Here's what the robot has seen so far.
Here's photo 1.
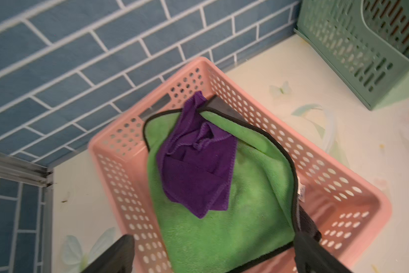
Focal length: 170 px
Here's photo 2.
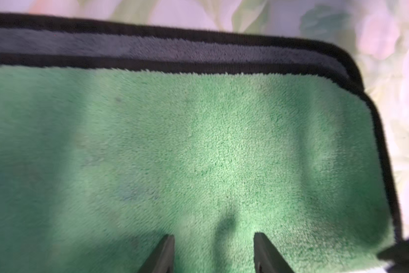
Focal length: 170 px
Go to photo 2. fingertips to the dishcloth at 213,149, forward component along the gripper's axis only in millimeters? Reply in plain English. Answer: The gripper's remaining advance to be level with the dishcloth at 213,149 is 28 mm.
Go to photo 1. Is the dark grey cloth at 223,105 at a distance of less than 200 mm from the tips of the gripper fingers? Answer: no
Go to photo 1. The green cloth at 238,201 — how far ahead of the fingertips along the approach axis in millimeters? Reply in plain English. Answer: Moving straight along its axis, the tool tip reaches the level of the green cloth at 238,201 after 126 mm.
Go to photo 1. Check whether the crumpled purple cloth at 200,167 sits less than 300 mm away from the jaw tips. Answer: yes
